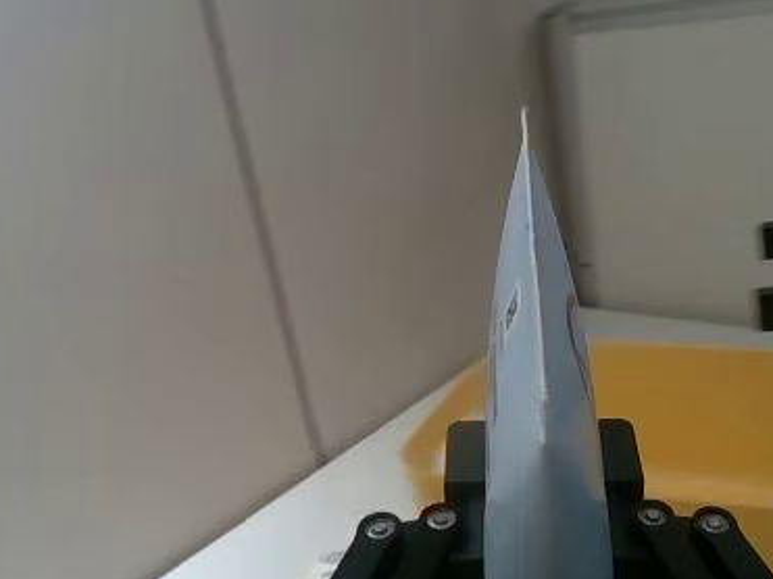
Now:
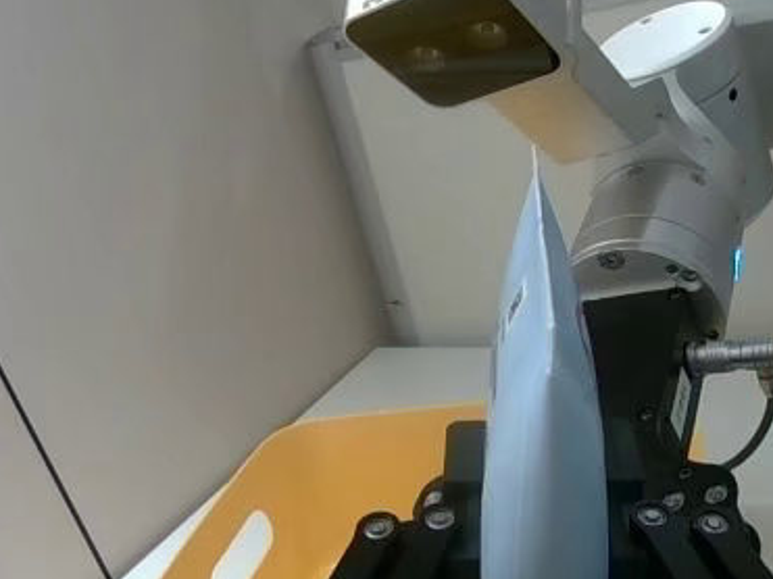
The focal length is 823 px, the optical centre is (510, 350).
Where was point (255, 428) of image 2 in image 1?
[451, 357]
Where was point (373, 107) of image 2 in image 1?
[596, 79]
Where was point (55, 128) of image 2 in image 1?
[341, 62]
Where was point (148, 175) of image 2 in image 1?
[403, 115]
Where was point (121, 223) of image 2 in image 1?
[377, 153]
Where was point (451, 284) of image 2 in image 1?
[641, 254]
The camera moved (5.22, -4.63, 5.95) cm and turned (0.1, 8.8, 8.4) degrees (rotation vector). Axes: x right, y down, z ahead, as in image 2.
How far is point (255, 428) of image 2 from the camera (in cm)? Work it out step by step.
Same point in image 1: (451, 357)
Lens distortion: small
Without the rotation = (451, 357) rotated by (-0.1, -8.8, -8.4) degrees = (324, 377)
Shift in x = 324 - 255 = 69 px
Pixels from centre = 324 - 510 = -186 px
Depth = (focal length × move right - pixels from centre × move ahead) / shift = (823 × 5.22 - (-186) × 5.95) / 69 = (4296.06 - (-1106.7)) / 69 = 5402.76 / 69 = 78.3 cm
